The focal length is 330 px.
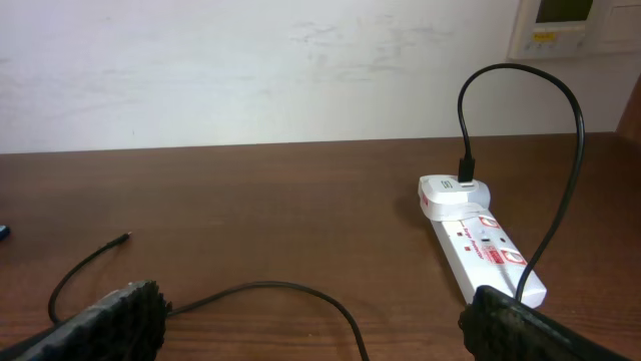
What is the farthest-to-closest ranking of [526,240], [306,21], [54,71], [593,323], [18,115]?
[18,115] → [54,71] → [306,21] → [526,240] → [593,323]

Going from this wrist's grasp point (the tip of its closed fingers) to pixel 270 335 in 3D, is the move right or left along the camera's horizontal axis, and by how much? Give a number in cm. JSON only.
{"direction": "left", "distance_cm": 3.9}

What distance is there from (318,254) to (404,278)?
0.304 feet

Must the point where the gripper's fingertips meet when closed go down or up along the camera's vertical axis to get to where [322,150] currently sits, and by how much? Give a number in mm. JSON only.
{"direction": "up", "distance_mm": 87}

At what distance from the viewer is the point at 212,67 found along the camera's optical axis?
563mm

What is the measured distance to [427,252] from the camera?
35.5cm

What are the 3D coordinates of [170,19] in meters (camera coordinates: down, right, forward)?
(-0.261, -0.240, 0.527)

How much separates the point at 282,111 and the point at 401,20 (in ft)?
0.827

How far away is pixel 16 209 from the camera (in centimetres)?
46.3

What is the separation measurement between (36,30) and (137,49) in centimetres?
16.4

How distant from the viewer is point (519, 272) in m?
0.291

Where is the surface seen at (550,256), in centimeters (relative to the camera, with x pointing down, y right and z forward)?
(8.1, 24.6, 34.0)

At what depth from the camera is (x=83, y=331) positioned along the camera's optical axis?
0.065 metres

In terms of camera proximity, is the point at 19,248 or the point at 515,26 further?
the point at 515,26

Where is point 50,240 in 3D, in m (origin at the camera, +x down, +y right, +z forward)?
(0.075, -0.329, 0.397)

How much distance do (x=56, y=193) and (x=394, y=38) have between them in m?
0.592

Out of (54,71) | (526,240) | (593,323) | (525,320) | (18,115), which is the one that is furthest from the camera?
(18,115)

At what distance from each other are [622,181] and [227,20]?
64.5 cm

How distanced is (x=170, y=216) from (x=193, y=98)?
0.254 m

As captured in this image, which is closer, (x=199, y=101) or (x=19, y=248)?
(x=19, y=248)

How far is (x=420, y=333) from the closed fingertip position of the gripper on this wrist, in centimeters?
21.7

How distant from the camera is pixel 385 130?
623mm

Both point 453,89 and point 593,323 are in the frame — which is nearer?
point 593,323

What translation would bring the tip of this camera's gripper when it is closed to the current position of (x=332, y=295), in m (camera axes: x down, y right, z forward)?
(0.075, 0.014, 0.214)

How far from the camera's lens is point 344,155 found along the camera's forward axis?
0.575 metres

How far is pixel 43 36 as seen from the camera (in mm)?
541

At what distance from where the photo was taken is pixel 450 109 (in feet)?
1.977
